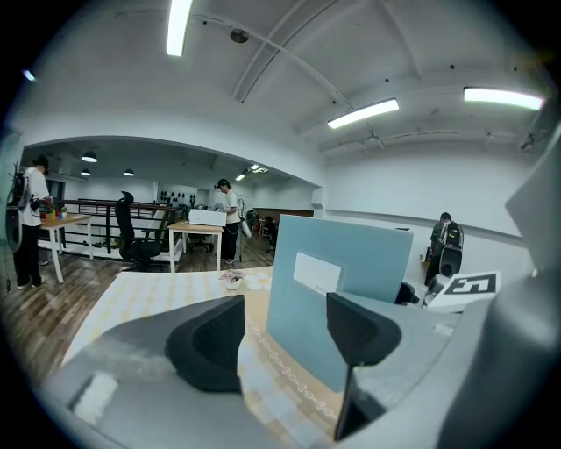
What's the range from the camera to point x=308, y=206? Roughly is fine.
Answer:
Approximately 4.3 meters
Give an estimate of the distance between point x=323, y=107 and point x=276, y=320. Roughly is fine.
Answer:
Approximately 3.3 meters
How long would a straight line from point x=234, y=175 to point x=308, y=206 be? Roughly is fine.
Answer:
Approximately 4.0 meters
